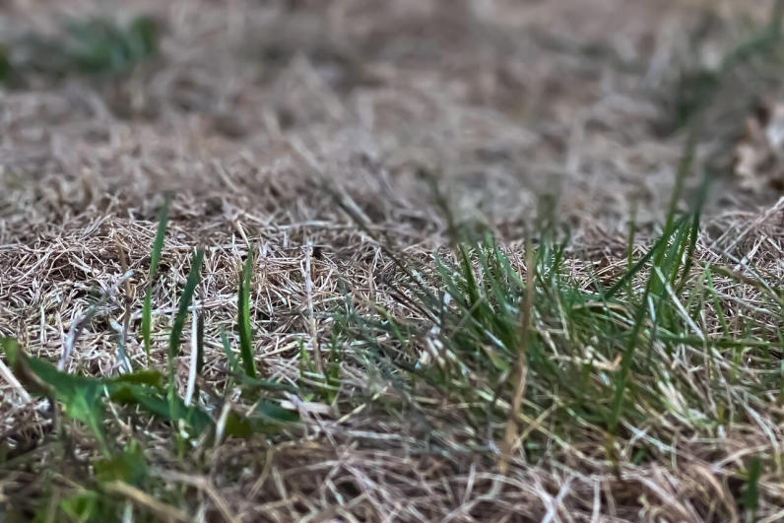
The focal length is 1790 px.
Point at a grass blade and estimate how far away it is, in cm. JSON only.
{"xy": [246, 316], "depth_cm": 66.8}
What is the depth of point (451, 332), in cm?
67.0
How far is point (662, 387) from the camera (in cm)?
65.1
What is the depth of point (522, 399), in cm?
64.4
